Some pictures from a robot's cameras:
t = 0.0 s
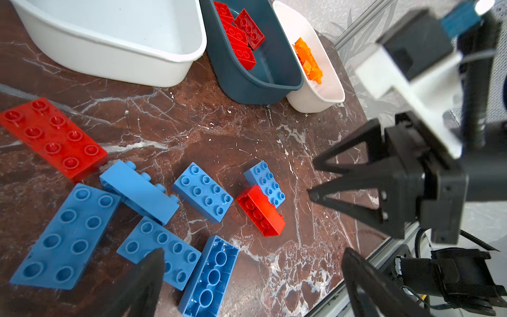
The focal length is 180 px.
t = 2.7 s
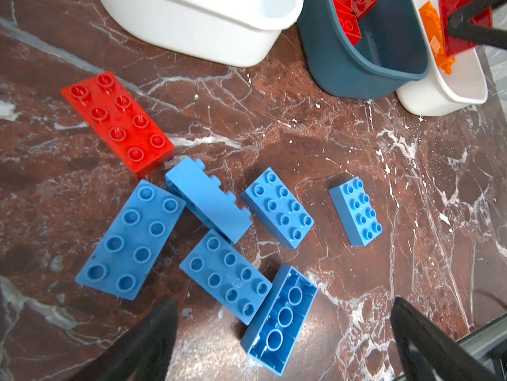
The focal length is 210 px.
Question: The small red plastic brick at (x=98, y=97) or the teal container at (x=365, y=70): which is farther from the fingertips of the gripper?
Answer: the teal container

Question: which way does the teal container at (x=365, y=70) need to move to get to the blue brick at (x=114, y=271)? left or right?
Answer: left

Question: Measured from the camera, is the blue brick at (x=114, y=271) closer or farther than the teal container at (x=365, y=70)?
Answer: closer

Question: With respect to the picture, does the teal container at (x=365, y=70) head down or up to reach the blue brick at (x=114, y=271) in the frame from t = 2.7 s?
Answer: down

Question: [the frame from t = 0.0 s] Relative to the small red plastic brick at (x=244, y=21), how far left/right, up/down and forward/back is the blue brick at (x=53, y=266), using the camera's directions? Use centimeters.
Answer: 11.7 centimetres to the left, then 32.4 centimetres down, then 23.8 centimetres back

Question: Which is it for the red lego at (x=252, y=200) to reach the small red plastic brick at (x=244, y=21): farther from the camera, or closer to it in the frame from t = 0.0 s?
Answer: farther

